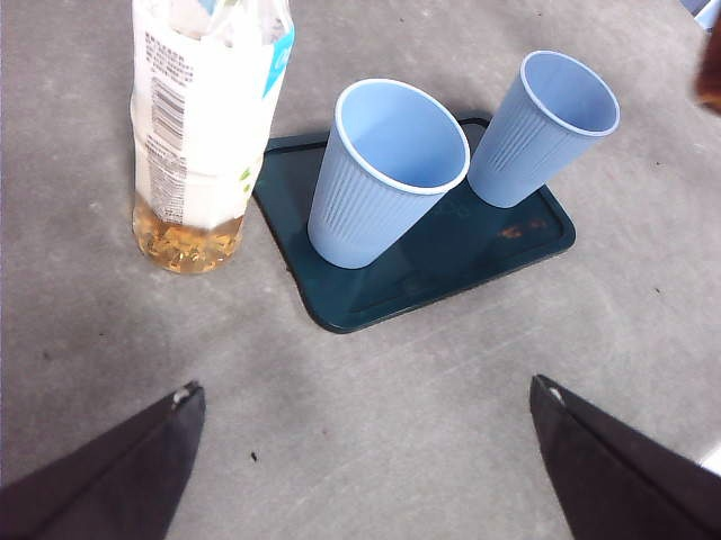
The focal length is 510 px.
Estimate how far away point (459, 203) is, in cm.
44.4
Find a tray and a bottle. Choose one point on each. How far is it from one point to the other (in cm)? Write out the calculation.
Tray: at (466, 242), depth ≈ 42.5 cm
Bottle: at (211, 56), depth ≈ 19.1 cm
Offset in the image plane ≈ 15.1 cm
Depth offset = 42.5 - 19.1 = 23.4 cm
Total distance = sqrt(offset in the image plane^2 + depth offset^2) = sqrt(15.1^2 + 23.4^2) = 27.8 cm
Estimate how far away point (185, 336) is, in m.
0.31
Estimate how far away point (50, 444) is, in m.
0.26
